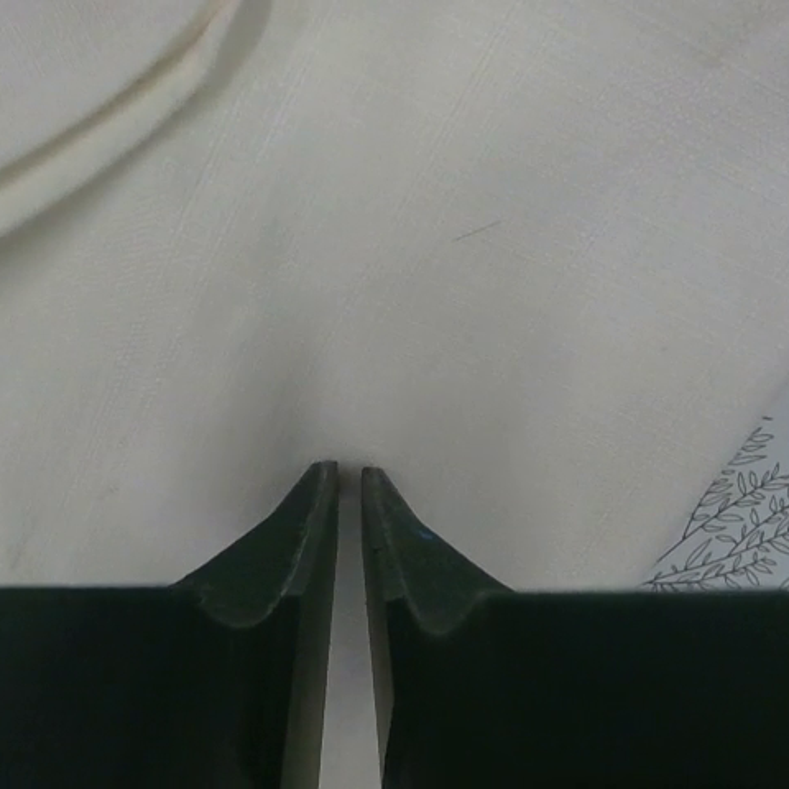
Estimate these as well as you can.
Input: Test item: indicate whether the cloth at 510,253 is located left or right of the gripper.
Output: right
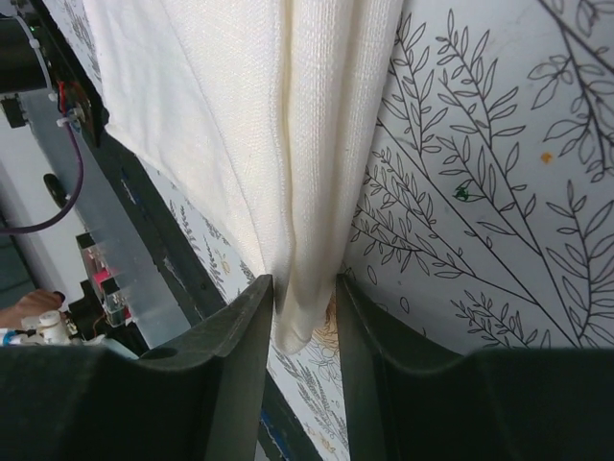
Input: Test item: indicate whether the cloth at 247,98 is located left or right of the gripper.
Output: left
